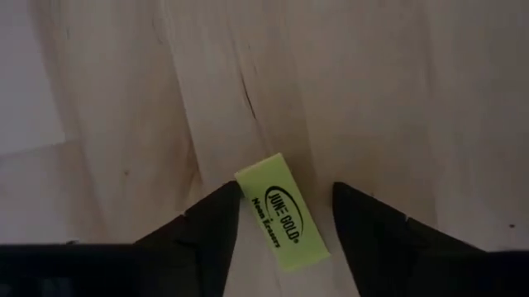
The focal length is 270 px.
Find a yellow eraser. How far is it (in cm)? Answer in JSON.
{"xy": [281, 212], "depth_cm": 10.6}
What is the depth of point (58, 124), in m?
0.109
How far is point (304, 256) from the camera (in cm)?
10.9
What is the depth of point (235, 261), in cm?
11.6
